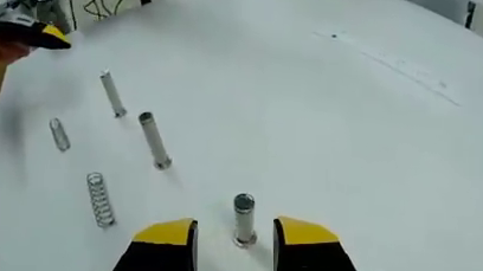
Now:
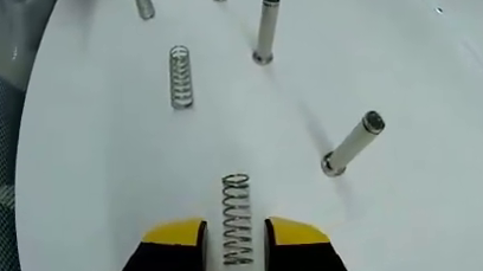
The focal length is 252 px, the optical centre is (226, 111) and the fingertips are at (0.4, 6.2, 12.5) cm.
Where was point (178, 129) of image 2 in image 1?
[106, 242]
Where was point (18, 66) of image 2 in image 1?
out of view
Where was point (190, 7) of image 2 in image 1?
[97, 129]
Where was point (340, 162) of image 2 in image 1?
[247, 233]
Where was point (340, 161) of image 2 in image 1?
[246, 232]
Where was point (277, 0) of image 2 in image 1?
[151, 116]
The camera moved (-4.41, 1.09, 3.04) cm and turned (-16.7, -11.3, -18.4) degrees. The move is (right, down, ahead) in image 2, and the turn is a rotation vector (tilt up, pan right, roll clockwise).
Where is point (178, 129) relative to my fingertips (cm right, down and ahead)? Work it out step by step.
In image 1: (106, 242)
Lens distortion: too large to triangulate
Depth by eye ≈ 16.5 cm
Right of the camera = (x - centre x) × depth / focal length = (178 - 226) × 16.5 / 252 = -3.1 cm
Down from the camera = (y - centre y) × depth / focal length = (129 - 111) × 16.5 / 252 = 1.2 cm
Offset = (right, down, depth) - fingertips = (-3.1, 1.2, 16.5) - (0.4, 6.2, 12.5) = (-3.5, -5.0, 4.0) cm
Would closing now pinch that exact spot? no
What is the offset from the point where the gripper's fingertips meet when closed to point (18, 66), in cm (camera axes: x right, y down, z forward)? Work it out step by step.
In image 1: out of view, so can't triangulate
Depth by eye ≈ 20.0 cm
Right of the camera ≈ -22.6 cm
Down from the camera ≈ -4.9 cm
Offset = (right, down, depth) - fingertips = (-22.6, -4.9, 20.0) - (0.4, 6.2, 12.5) = (-23.0, -11.1, 7.5) cm
Would closing now pinch that exact spot? no
